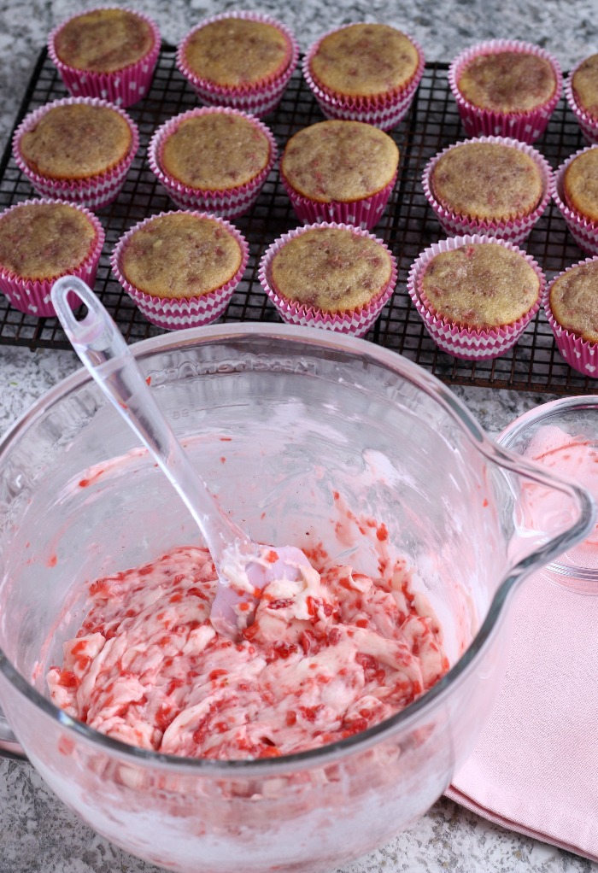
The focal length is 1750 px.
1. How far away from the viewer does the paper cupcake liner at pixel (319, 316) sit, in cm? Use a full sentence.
The depth of the paper cupcake liner at pixel (319, 316) is 96.5 cm.
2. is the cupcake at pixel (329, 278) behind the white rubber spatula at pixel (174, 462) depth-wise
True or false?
true
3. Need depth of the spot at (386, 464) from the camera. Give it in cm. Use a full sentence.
The range from the camera to the spot at (386, 464) is 79.9 cm.
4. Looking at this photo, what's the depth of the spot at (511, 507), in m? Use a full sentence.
Relative to the camera, the spot at (511, 507) sits at a depth of 0.722 m.
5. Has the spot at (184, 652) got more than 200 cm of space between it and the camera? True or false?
false
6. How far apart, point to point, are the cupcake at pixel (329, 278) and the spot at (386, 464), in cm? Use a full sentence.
Measured point to point, the cupcake at pixel (329, 278) and the spot at (386, 464) are 20.5 cm apart.
